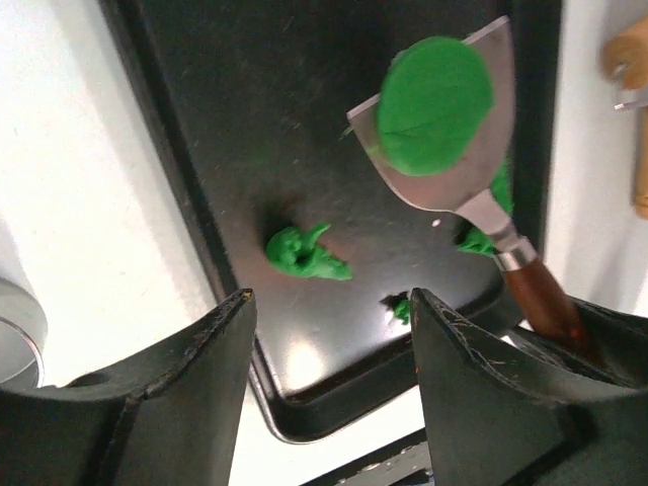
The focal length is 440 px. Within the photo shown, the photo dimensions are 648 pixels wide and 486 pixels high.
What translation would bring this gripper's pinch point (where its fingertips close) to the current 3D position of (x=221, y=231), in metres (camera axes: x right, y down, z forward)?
(-0.059, -0.024, 0.089)

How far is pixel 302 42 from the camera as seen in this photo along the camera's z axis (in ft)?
0.71

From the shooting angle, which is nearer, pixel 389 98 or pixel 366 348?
pixel 389 98

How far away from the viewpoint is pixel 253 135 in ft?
0.74

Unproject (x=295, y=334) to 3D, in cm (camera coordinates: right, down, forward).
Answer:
(-1.9, 6.1, 29.0)

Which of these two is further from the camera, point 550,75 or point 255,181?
point 550,75

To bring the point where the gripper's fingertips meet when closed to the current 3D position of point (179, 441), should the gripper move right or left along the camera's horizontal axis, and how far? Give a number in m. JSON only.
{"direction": "left", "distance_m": 0.028}

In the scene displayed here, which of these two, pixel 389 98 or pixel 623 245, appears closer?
pixel 389 98

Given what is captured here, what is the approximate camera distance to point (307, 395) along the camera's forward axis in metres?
0.32

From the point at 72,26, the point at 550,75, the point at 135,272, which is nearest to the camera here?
the point at 72,26

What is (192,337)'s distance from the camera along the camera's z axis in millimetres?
98

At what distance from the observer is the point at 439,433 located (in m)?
0.10

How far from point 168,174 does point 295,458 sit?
246 mm

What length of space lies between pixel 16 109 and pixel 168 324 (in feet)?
0.42

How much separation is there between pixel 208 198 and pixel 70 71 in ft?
0.26

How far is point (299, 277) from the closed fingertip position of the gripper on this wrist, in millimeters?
125

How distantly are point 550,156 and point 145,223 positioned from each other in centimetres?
26.1

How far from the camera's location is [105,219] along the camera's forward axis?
0.21 metres

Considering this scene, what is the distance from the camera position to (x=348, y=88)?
9.34 inches

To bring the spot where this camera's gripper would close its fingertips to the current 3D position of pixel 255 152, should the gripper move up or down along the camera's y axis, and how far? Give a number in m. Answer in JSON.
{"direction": "up", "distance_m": 0.065}

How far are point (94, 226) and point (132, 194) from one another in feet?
0.07

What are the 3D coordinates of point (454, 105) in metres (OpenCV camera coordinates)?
(0.061, -0.064, 0.202)

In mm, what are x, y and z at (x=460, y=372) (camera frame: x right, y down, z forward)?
(28, 26, 88)

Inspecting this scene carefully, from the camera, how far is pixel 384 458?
1.291 ft

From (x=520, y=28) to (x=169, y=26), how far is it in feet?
0.68

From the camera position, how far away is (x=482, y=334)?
9.9 centimetres

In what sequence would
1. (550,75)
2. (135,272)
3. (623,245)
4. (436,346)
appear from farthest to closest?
1. (623,245)
2. (550,75)
3. (135,272)
4. (436,346)
